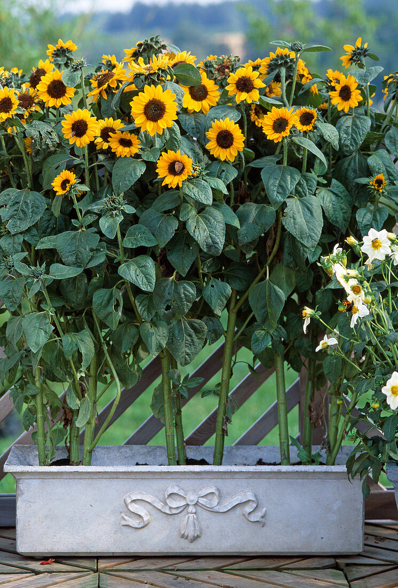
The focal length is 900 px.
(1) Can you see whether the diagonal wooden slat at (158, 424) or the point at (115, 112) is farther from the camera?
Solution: The diagonal wooden slat at (158, 424).
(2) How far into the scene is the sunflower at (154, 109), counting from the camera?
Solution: 1.90 m.
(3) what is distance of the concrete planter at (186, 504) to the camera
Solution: 2.08 m.
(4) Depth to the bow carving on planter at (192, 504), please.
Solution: 2.08 m.
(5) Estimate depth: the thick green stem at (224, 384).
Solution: 2.17 m.
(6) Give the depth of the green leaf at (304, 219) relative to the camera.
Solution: 1.99 m.
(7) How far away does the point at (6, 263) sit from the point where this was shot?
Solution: 2.02 m.
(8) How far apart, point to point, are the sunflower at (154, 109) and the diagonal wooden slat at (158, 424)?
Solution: 0.90 m.
